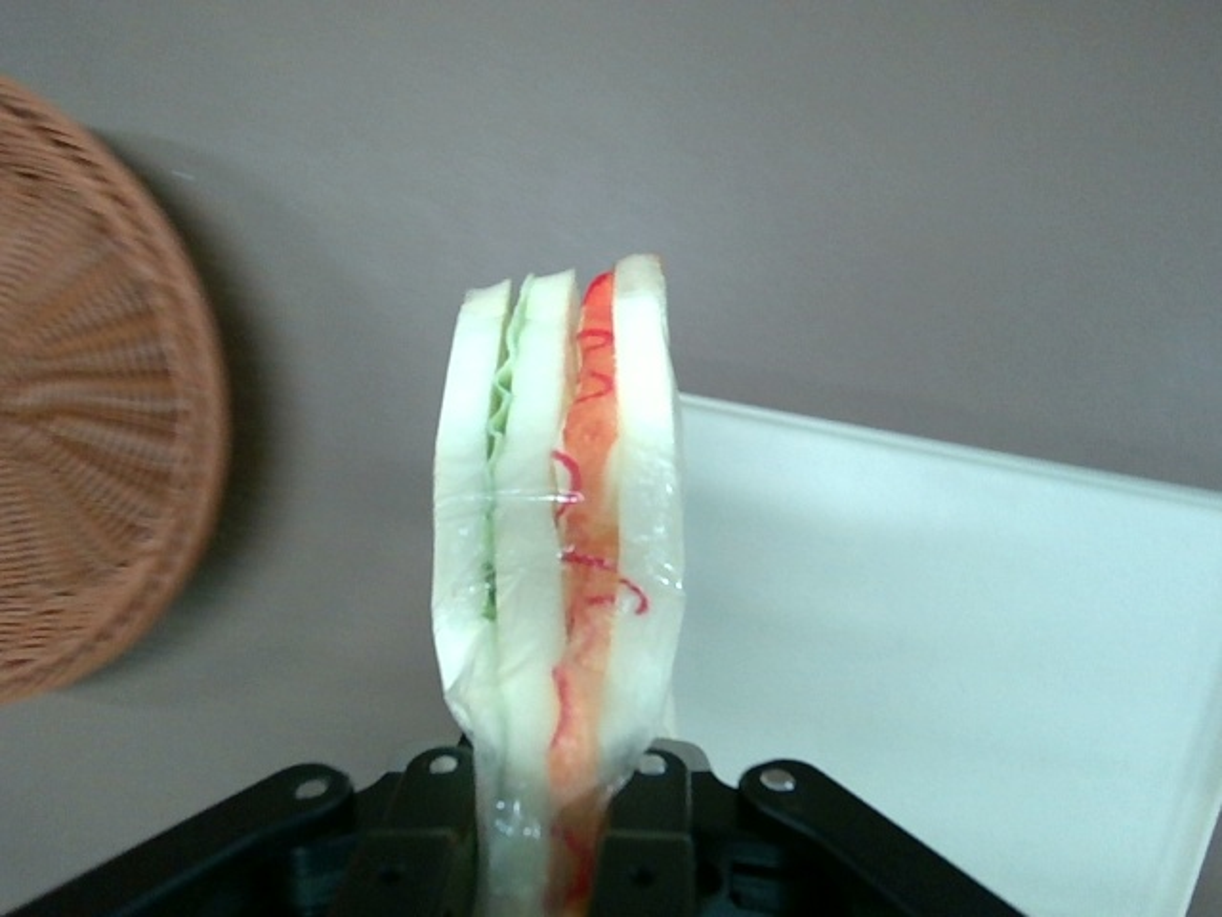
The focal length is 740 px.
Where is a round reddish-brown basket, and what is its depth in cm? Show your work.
Location: (111, 377)
Edge pixels: (114, 159), (114, 658)
Apparent size = 658 − 159 = 499 px
Actual size ≈ 21.9 cm
Distance from the camera = focal length × actual size / apparent size = 740 × 21.9 / 499 = 32.5 cm
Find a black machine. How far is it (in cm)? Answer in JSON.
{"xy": [302, 845], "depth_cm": 10.4}
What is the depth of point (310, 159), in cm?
35.9
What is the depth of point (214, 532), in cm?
38.7
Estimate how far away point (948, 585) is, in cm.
38.6
